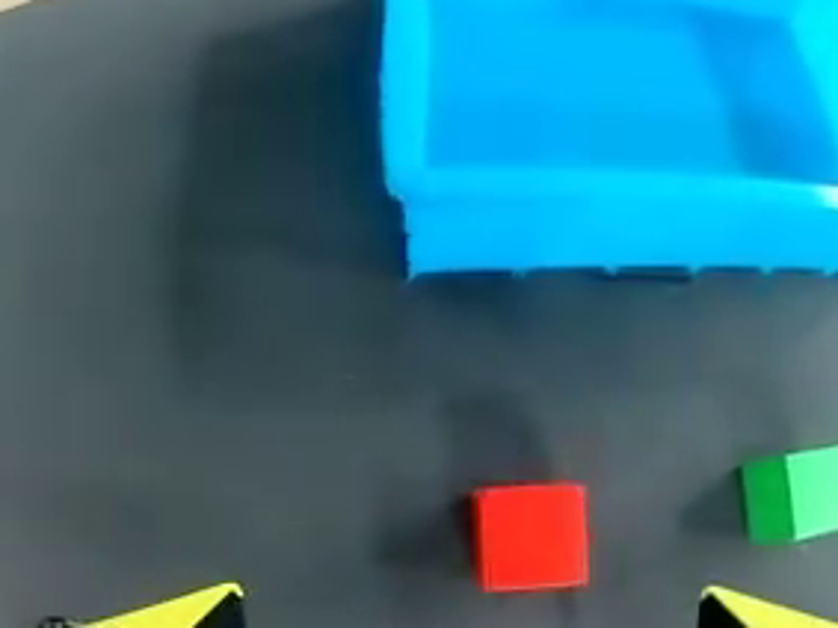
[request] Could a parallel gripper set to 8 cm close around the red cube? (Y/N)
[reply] Y
